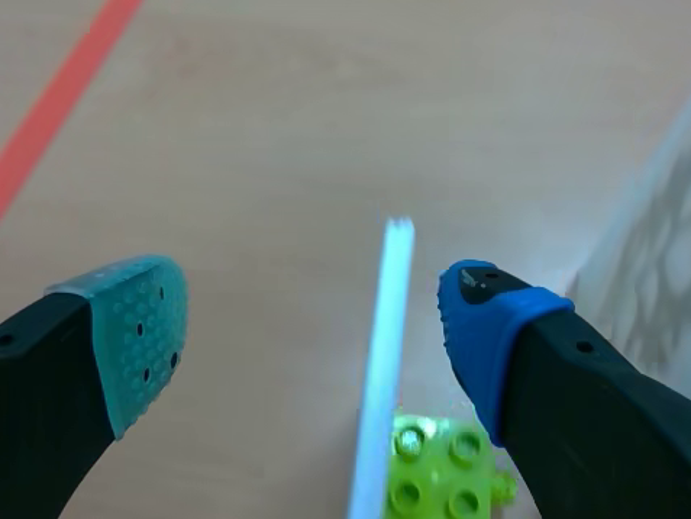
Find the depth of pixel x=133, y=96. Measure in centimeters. 28.5 centimeters, roughly.
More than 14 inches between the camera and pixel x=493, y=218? No.
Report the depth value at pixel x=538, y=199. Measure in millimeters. 242 millimeters or so.
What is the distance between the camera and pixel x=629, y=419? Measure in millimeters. Around 77 millimeters.
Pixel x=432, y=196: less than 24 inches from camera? Yes.
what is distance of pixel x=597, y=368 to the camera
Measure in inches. I'd say 3.3 inches.
